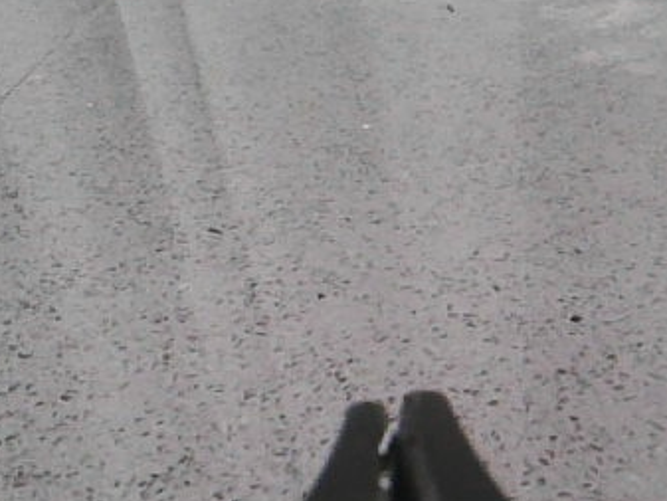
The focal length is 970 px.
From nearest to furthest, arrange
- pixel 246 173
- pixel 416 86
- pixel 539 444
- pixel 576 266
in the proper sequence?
pixel 539 444, pixel 576 266, pixel 246 173, pixel 416 86

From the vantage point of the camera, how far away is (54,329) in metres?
0.289

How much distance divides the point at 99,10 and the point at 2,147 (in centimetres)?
19.2

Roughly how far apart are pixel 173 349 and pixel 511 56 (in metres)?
0.259

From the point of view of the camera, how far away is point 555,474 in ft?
0.726

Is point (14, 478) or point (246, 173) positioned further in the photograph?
point (246, 173)

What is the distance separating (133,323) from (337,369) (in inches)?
2.57

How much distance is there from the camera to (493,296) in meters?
0.285

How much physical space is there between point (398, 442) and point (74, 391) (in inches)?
6.97

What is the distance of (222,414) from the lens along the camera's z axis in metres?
0.249

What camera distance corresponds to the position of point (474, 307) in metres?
0.281

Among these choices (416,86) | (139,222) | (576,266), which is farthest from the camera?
(416,86)

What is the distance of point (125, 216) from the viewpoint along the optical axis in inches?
13.65

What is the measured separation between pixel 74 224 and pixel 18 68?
185mm

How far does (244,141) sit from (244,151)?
0.011m

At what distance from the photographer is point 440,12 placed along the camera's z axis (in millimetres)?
532

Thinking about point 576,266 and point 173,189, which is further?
point 173,189

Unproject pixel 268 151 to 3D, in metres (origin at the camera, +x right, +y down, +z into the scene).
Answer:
(-0.026, -0.039, 0.387)

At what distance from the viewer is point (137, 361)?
10.72 inches

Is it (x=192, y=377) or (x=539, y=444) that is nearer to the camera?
(x=539, y=444)

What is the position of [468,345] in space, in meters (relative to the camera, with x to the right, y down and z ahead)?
(0.037, 0.026, 0.265)

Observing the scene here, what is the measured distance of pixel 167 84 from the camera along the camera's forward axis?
0.463 metres

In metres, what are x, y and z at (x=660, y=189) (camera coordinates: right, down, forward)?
(0.114, -0.021, 0.334)
